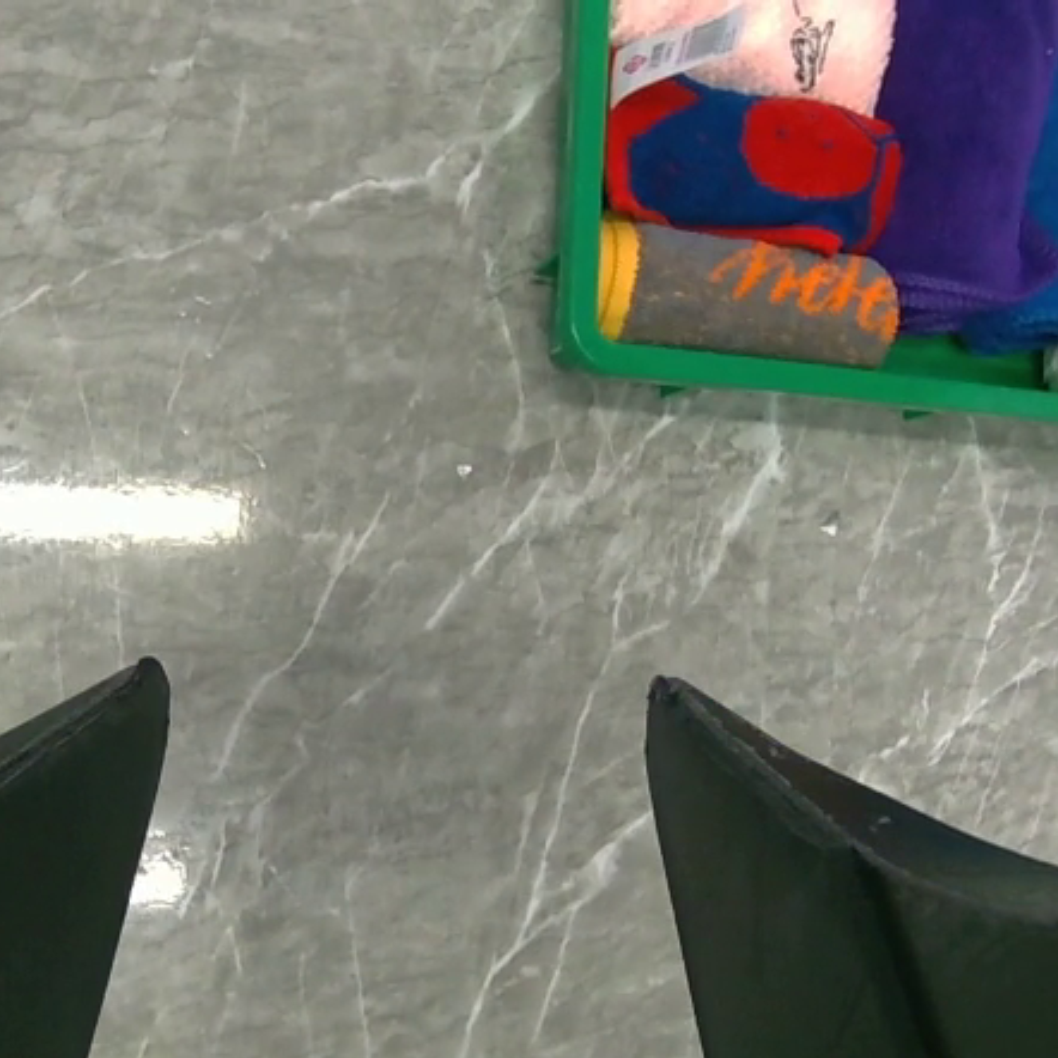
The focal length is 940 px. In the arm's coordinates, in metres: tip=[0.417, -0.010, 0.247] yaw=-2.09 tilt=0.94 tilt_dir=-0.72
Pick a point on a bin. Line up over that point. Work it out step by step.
Bin: at (805, 379)
Going straight down, the gripper lands at: (280, 642)
Offset right in the picture ≈ 0.194 m
Offset up in the picture ≈ 0.104 m
Picture right, in the arm's axes = (cos(yaw), sin(yaw)) = (cos(-2.09), sin(-2.09)) = (-0.496, -0.868)
Picture up, in the arm's axes = (-sin(yaw), cos(yaw)) = (0.868, -0.496)
Move = offset right × picture right + offset up × picture up = 0.194 × (-0.496, -0.868) + 0.104 × (0.868, -0.496) = (-0.006, -0.220) m
New position = tip + move = (0.417, -0.010) + (-0.006, -0.220) = (0.411, -0.230) m
Length of the move = √((-0.006)² + (-0.220)²) = 0.220 m
Lined up already (within 0.02 m)? 0.220 ≥ 0.02, so no
